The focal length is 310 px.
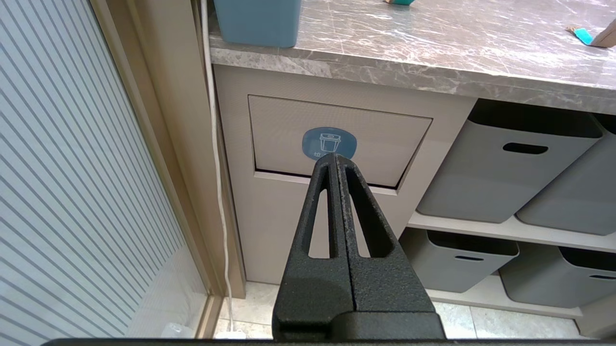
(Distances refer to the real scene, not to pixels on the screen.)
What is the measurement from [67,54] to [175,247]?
1.466 feet

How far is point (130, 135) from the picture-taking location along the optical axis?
0.440 meters

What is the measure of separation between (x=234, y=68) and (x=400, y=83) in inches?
9.73

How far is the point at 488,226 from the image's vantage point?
0.773 meters

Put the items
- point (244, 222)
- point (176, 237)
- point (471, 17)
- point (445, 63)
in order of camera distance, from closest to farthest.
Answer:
1. point (445, 63)
2. point (471, 17)
3. point (176, 237)
4. point (244, 222)

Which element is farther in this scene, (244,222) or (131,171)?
(244,222)

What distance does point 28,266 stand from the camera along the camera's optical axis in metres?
0.305

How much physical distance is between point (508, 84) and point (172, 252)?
660mm

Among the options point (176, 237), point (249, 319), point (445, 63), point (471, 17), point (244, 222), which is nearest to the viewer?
point (445, 63)

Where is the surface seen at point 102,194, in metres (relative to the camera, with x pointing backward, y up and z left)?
(-0.404, -0.021, 0.261)

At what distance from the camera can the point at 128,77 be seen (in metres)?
0.397

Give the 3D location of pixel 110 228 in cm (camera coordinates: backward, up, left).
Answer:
(-42.9, -6.8, 26.6)

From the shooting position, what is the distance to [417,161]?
0.588 metres

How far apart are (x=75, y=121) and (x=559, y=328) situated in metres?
1.451

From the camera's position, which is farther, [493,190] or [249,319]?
[249,319]

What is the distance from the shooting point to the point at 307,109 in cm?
52.6

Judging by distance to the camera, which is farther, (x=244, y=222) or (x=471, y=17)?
(x=244, y=222)

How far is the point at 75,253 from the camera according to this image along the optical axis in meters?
0.366

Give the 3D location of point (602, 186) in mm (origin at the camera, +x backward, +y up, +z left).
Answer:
(-632, -16, -613)

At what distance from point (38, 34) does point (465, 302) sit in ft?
4.162

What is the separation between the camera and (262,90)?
19.79 inches

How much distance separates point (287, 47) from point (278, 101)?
0.120 metres

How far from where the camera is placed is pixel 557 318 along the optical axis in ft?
3.528
